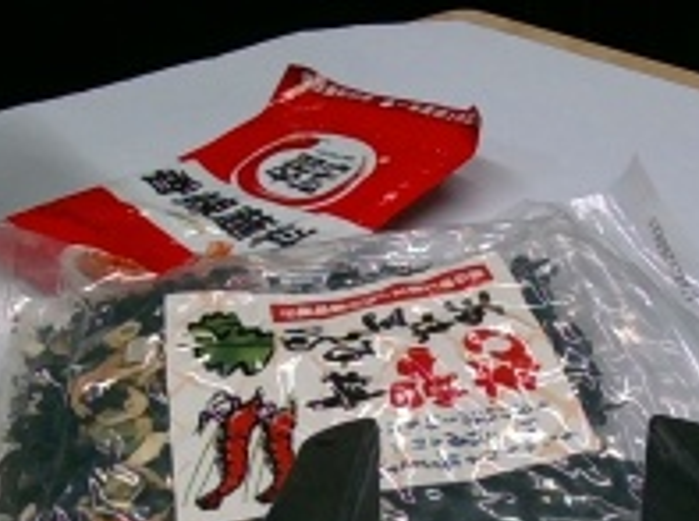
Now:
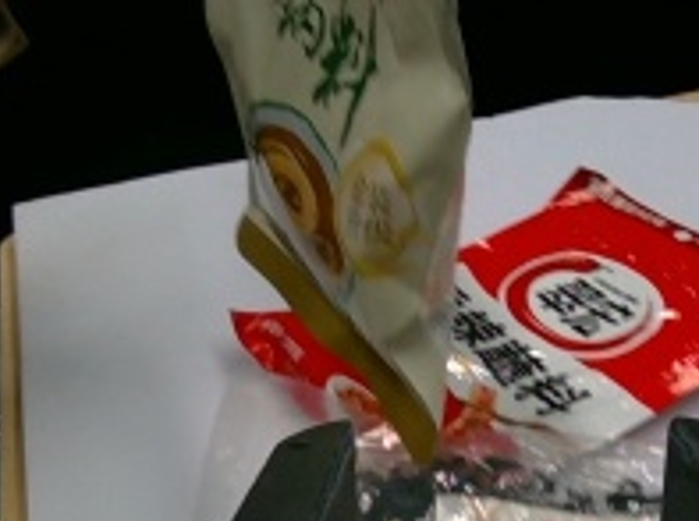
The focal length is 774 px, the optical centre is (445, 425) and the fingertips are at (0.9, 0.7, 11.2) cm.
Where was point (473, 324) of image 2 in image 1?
[207, 201]
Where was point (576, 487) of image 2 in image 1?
[300, 280]
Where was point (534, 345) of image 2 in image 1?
[265, 207]
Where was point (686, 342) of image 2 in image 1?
[396, 177]
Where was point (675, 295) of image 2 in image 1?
[385, 147]
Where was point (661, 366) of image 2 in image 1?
[376, 198]
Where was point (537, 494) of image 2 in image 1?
[263, 287]
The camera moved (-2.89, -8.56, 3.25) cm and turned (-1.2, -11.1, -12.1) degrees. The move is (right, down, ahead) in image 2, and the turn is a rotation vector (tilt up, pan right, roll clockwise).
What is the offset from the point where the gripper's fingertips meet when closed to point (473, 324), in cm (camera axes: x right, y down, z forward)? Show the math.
Same point in image 1: (207, 201)
Lens distortion: small
With the camera's turn undone = (207, 201) rotated by (1.2, 11.1, 12.1) degrees = (413, 163)
Disparity in y = 163 − 324 = -161 px
Pixels from centre = 163 − 425 = -262 px
Depth = (focal length × move down − pixels from centre × move ahead) ÷ disparity = (774 × (-8.56) − (-262) × 3.25) ÷ (-161) = (-6625.44 − (-851.5)) ÷ (-161) = -5773.94 ÷ (-161) = 35.9 cm
Right of the camera = (x − centre x) × depth ÷ focal length = (473 − 445) × 35.9 ÷ 774 = 1.3 cm
Down from the camera = (y − centre y) × depth ÷ focal length = (324 − 425) × 35.9 ÷ 774 = -4.7 cm
From the fingertips = (right, down, depth) − fingertips = (1.3, -4.7, 35.9) − (0.9, 0.7, 11.2) = (0.4, -5.4, 24.7) cm
Is that point where the fingertips would close? no
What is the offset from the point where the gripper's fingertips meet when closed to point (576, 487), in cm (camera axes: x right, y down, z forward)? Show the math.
Same point in image 1: (300, 280)
Lens distortion: small
With the camera's turn undone = (300, 280) rotated by (1.2, 11.1, 12.1) degrees = (485, 254)
Disparity in y = 254 − 487 = -233 px
Pixels from centre = 254 − 425 = -171 px
Depth = (focal length × move down − pixels from centre × move ahead) ÷ disparity = (774 × (-8.56) − (-171) × 3.25) ÷ (-233) = (-6625.44 − (-555.75)) ÷ (-233) = -6069.69 ÷ (-233) = 26.1 cm
Right of the camera = (x − centre x) × depth ÷ focal length = (576 − 445) × 26.1 ÷ 774 = 4.4 cm
Down from the camera = (y − centre y) × depth ÷ focal length = (487 − 425) × 26.1 ÷ 774 = 2.1 cm
From the fingertips = (right, down, depth) − fingertips = (4.4, 2.1, 26.1) − (0.9, 0.7, 11.2) = (3.5, 1.4, 14.9) cm
Is that point where the fingertips would close? no
